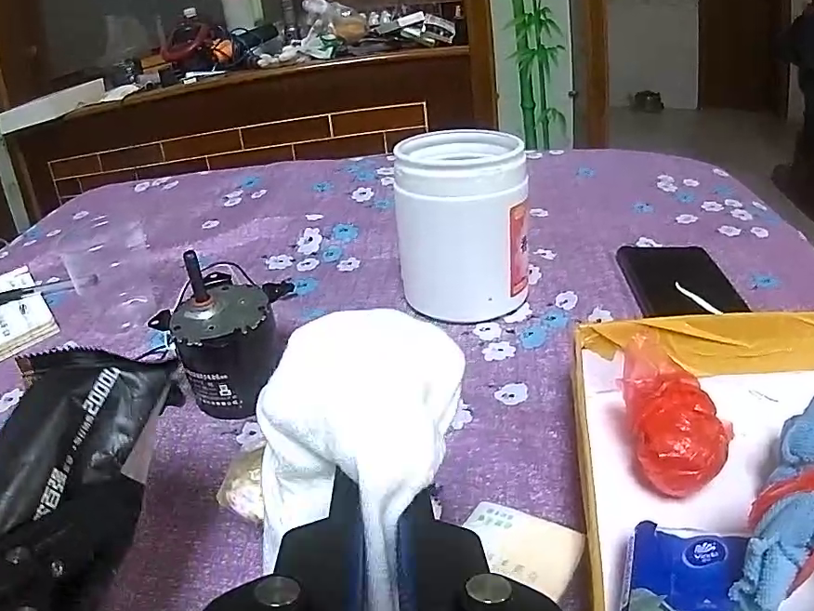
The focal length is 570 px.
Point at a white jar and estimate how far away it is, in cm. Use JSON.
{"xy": [460, 235], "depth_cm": 32.5}
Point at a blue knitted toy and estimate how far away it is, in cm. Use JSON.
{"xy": [807, 501], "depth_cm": 13.4}
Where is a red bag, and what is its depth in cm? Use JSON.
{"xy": [678, 426], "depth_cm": 20.7}
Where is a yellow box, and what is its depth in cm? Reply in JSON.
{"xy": [581, 417], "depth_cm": 22.2}
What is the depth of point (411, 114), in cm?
113.7
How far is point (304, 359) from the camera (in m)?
0.13
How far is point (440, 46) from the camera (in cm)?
106.6
